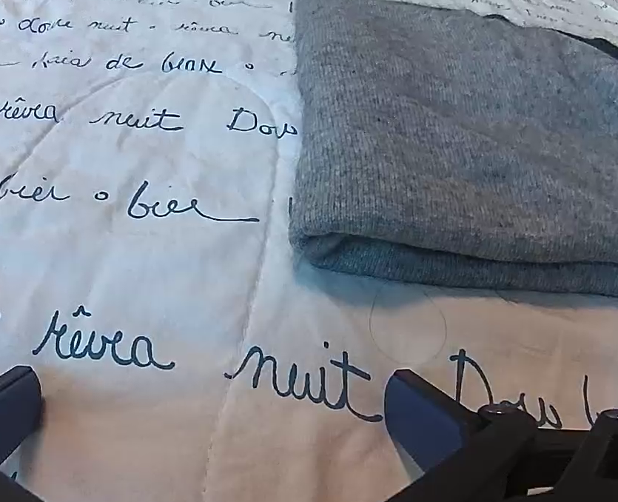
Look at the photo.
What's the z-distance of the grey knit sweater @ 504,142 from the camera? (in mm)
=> Around 203 mm.
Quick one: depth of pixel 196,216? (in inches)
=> 7.6 in from the camera.
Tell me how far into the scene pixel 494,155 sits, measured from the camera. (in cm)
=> 19.1 cm.
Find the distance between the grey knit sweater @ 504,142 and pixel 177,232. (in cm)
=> Around 12.8 cm.
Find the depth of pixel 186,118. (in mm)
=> 249 mm.
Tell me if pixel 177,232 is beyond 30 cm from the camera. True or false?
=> false
